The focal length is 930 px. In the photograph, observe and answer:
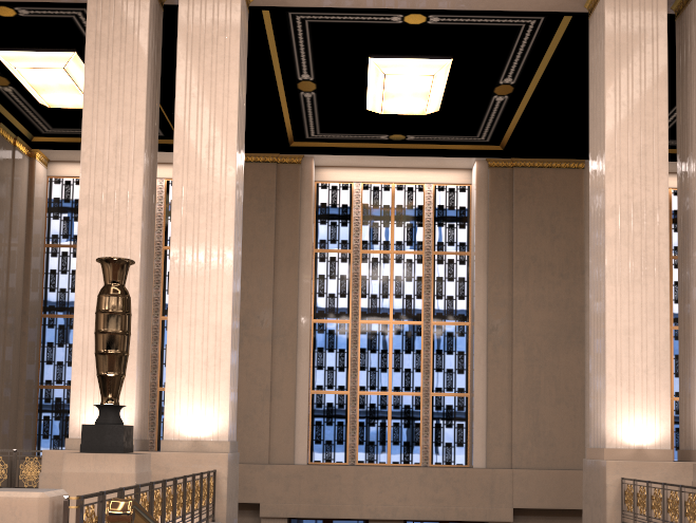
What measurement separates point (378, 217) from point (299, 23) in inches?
234

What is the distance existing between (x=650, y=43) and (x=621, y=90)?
24.7 inches

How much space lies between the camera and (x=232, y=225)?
1031cm

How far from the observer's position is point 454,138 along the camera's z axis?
16853 mm

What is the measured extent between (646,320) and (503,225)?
7248mm

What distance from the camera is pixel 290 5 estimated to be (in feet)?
38.4

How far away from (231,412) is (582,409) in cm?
847

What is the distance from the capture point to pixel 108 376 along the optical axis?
862cm

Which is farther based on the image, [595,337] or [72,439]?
[595,337]

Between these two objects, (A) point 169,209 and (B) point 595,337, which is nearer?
(B) point 595,337

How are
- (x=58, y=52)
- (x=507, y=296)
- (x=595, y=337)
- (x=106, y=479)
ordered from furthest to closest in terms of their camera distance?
(x=507, y=296) → (x=58, y=52) → (x=595, y=337) → (x=106, y=479)

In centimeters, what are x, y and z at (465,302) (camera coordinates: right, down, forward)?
(221, 78, 1758)

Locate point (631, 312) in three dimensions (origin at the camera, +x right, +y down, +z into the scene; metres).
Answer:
(3.08, 0.55, 10.11)

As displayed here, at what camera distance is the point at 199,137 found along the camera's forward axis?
10.5 m

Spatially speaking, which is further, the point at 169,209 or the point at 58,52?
the point at 169,209

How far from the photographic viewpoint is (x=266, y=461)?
1637cm

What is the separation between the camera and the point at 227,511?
954 cm

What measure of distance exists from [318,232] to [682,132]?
820 centimetres

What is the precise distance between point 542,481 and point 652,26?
8.27m

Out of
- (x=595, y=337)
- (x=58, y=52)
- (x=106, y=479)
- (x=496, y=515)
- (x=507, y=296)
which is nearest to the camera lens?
(x=106, y=479)

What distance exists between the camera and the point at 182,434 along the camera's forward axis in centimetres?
987

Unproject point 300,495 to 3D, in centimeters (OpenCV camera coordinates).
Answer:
(-83, 407, 1592)

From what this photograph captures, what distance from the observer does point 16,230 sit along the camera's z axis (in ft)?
54.8
